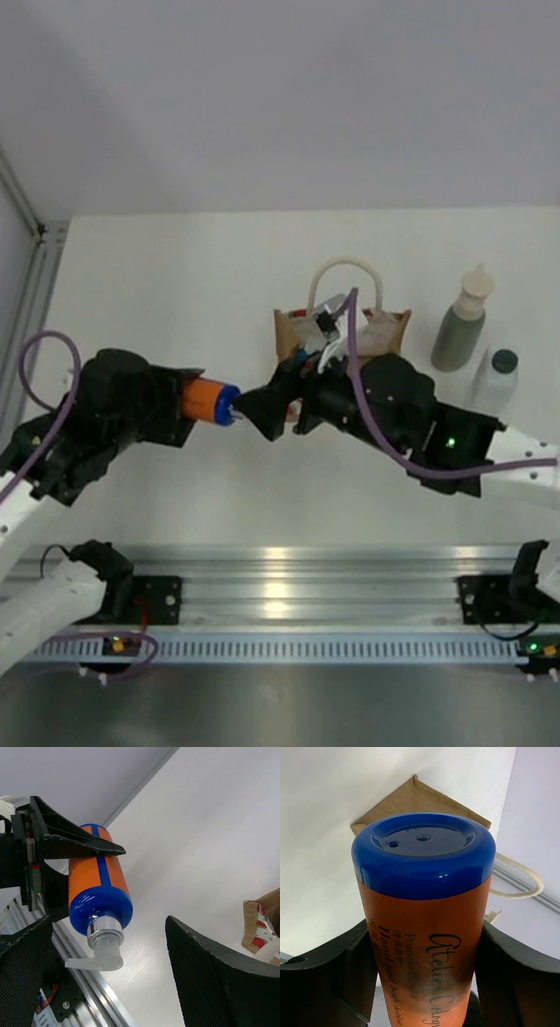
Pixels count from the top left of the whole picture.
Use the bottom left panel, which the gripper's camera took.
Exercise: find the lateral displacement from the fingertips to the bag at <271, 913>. It comes to 17.2 centimetres to the right.
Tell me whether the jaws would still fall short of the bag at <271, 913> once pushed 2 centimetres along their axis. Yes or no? yes
